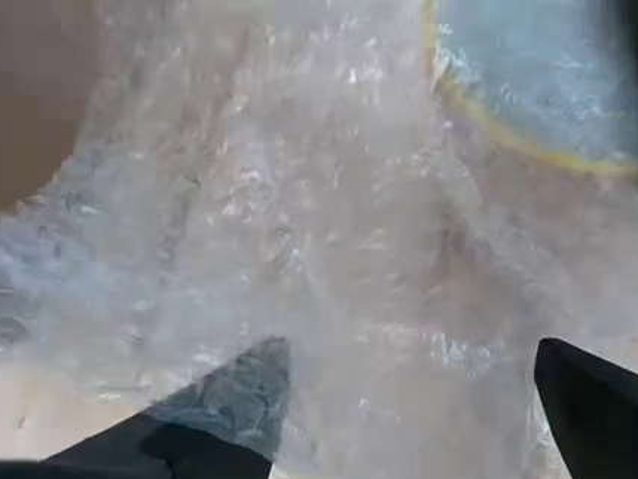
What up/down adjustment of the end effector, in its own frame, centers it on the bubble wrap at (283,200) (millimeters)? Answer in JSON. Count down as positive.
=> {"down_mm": -9}
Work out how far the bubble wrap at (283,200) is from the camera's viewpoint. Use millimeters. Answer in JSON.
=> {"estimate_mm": 227}
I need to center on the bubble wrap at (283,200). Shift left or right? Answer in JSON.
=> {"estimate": "left"}
